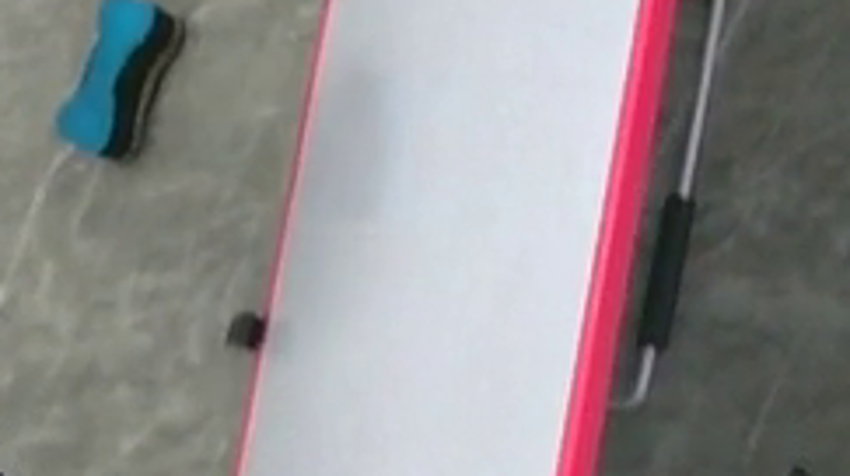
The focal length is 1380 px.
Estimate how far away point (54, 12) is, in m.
0.664
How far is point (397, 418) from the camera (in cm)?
36.8
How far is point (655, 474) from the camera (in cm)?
45.8
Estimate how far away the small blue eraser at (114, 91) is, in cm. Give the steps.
True span ≈ 7.2 cm
Opposite edges: (91, 153), (150, 0)
Span in the image = √((150 − 91)² + (153 − 0)²) = 164 px
Distance from the camera = focal length × true span / span in the image = 1380 × 7.2 / 164 = 60.6 cm
